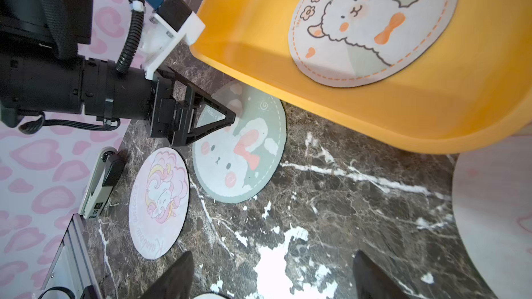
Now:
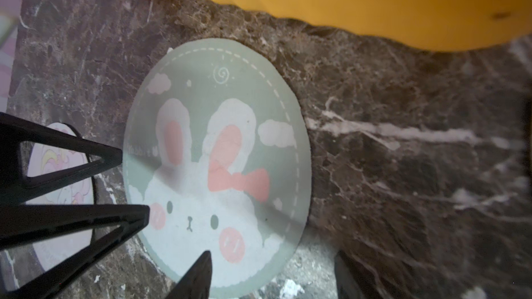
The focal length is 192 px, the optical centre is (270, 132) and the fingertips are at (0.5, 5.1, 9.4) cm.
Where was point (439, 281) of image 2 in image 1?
[409, 269]
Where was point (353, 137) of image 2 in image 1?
[364, 183]
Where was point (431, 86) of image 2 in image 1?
[406, 162]
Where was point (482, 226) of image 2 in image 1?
[431, 239]
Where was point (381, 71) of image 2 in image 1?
[381, 150]
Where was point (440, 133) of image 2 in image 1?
[410, 187]
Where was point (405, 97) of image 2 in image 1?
[393, 165]
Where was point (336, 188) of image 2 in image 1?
[353, 210]
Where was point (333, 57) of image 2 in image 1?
[355, 138]
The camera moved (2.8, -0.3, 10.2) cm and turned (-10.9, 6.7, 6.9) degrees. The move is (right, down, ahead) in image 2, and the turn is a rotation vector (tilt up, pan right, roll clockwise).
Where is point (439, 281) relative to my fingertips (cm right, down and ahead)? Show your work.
Same point in image 1: (409, 269)
Lens distortion: small
Corrected for the turn = (409, 269) rotated by (10.9, -6.7, -6.9) degrees = (377, 200)
Parallax in y = 200 - 281 = -81 px
Pixels from centre = 200 - 132 = 68 px
Depth = (focal length · move down - pixels from centre · move ahead) / parallax = (192 · (-0.3) - 68 · 10.2) / (-81) = (-57.6 - 693.6) / (-81) = -751.2 / (-81) = 9.3 cm
Right of the camera ≈ 8.2 cm
Down from the camera ≈ 6.8 cm
Offset = (right, down, depth) - fingertips = (8.2, 6.8, 9.3) - (0.5, 5.1, 9.4) = (7.7, 1.7, -0.1) cm
Would the fingertips close on that exact spot? no
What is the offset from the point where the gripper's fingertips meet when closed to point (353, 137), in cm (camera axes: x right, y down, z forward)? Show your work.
Same point in image 1: (364, 183)
Lens distortion: small
Corrected for the turn = (364, 183) rotated by (10.9, -6.7, -6.9) degrees = (338, 134)
Parallax in x = 338 - 353 = -15 px
Pixels from centre = 338 - 270 = 68 px
Depth = (focal length · move right - pixels from centre · move ahead) / parallax = (192 · 2.8 - 68 · 10.2) / (-15) = (537.6 - 693.6) / (-15) = -156 / (-15) = 10.4 cm
Right of the camera = (x - centre x) · depth / focal length = (353 - 270) · 10.4 / 192 = 4.5 cm
Down from the camera = (y - centre y) · depth / focal length = (137 - 132) · 10.4 / 192 = 0.3 cm
Offset = (right, down, depth) - fingertips = (4.5, 0.3, 10.4) - (0.5, 5.1, 9.4) = (4.0, -4.8, 1.0) cm
Would the fingertips close on that exact spot? no
